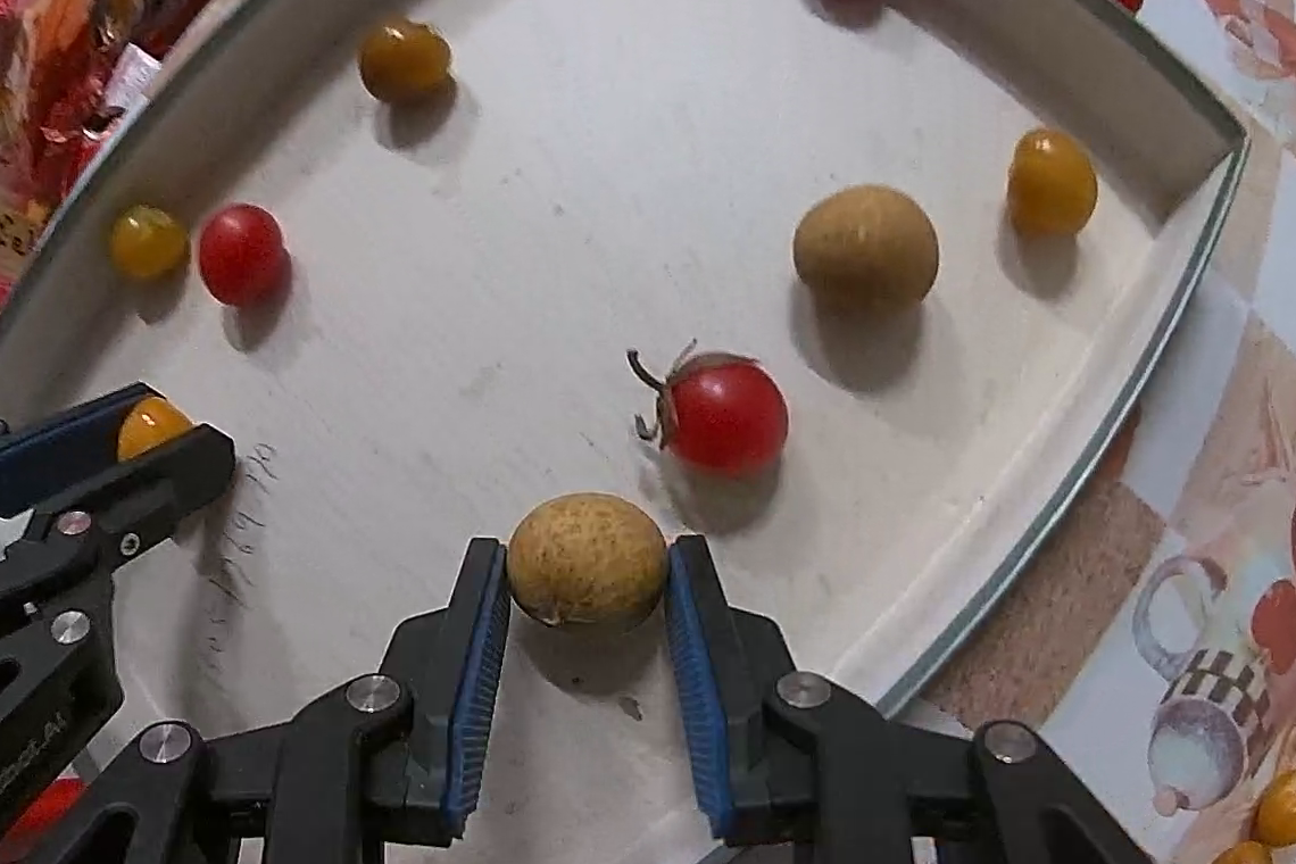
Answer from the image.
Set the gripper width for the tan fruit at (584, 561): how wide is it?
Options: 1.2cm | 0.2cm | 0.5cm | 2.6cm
2.6cm

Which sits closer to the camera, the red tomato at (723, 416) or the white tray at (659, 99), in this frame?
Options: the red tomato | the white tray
the red tomato

